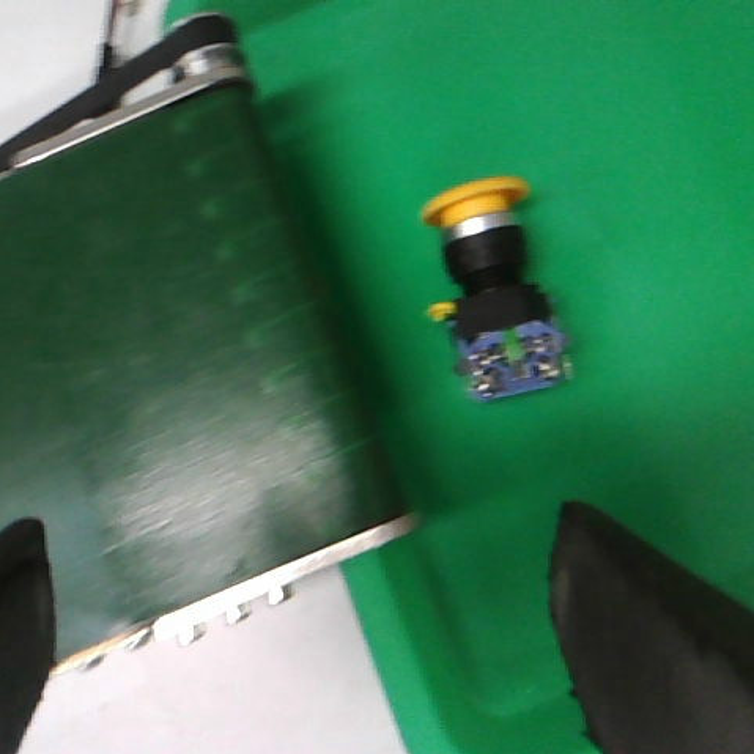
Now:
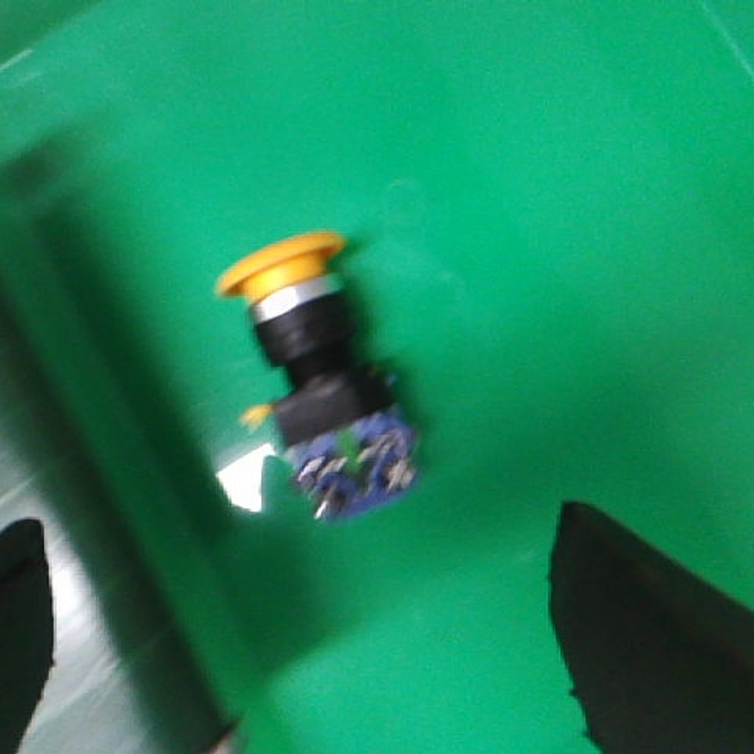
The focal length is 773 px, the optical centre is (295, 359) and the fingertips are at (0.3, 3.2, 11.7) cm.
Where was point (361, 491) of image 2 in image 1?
[517, 377]
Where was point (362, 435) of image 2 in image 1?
[523, 336]
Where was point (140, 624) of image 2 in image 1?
[355, 426]
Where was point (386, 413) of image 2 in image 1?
[546, 322]
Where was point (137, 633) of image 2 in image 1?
[353, 432]
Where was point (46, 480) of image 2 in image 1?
[297, 316]
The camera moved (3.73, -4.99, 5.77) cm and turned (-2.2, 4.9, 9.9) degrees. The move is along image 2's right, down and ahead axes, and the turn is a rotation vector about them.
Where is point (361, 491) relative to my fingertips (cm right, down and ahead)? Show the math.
Match in image 1: (517, 377)
Lens distortion: small
With the camera's turn undone = (517, 377) rotated by (2.2, -4.9, -9.9) degrees = (445, 315)
Parallax in y = 315 - 491 = -176 px
Pixels from centre = 315 - 359 = -44 px
Depth = (focal length * move down - pixels from centre * move ahead) / parallax = (773 * (-4.99) - (-44) * 5.77) / (-176) = (-3857.27 - (-253.88)) / (-176) = -3603.39 / (-176) = 20.5 cm
Right of the camera = (x - centre x) * depth / focal length = (361 - 295) * 20.5 / 773 = 1.8 cm
Down from the camera = (y - centre y) * depth / focal length = (491 - 359) * 20.5 / 773 = 3.5 cm
From the fingertips = (right, down, depth) - fingertips = (1.8, 3.5, 20.5) - (0.3, 3.2, 11.7) = (1.5, 0.3, 8.8) cm
Would closing now pinch that exact spot? no
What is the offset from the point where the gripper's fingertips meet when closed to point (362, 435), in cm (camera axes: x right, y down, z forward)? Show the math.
Match in image 1: (523, 336)
Lens distortion: small
With the camera's turn undone = (523, 336) rotated by (2.2, -4.9, -9.9) degrees = (444, 275)
Parallax in y = 275 - 435 = -160 px
Pixels from centre = 275 - 359 = -84 px
Depth = (focal length * move down - pixels from centre * move ahead) / parallax = (773 * (-4.99) - (-84) * 5.77) / (-160) = (-3857.27 - (-484.68)) / (-160) = -3372.59 / (-160) = 21.1 cm
Right of the camera = (x - centre x) * depth / focal length = (362 - 295) * 21.1 / 773 = 1.8 cm
Down from the camera = (y - centre y) * depth / focal length = (435 - 359) * 21.1 / 773 = 2.1 cm
From the fingertips = (right, down, depth) - fingertips = (1.8, 2.1, 21.1) - (0.3, 3.2, 11.7) = (1.5, -1.1, 9.4) cm
Would closing now pinch that exact spot? no
